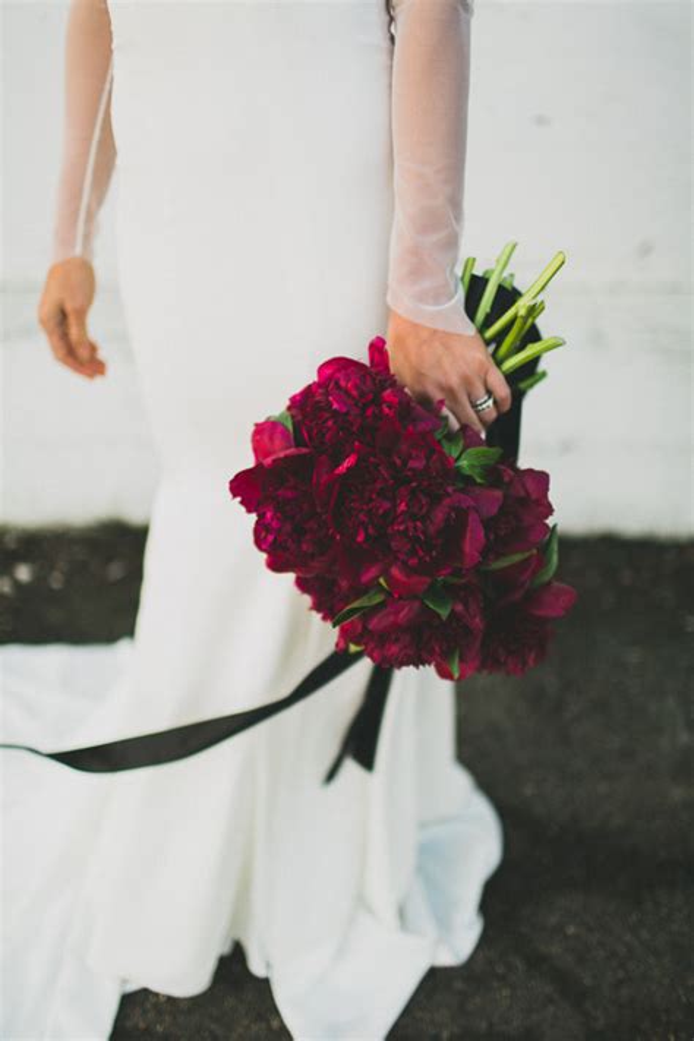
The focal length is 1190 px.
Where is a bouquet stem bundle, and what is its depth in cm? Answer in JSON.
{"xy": [513, 315], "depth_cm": 124.5}
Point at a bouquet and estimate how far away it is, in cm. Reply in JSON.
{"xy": [404, 524], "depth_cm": 106.9}
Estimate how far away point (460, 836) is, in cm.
179.6
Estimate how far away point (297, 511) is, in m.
1.106
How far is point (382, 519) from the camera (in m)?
1.078
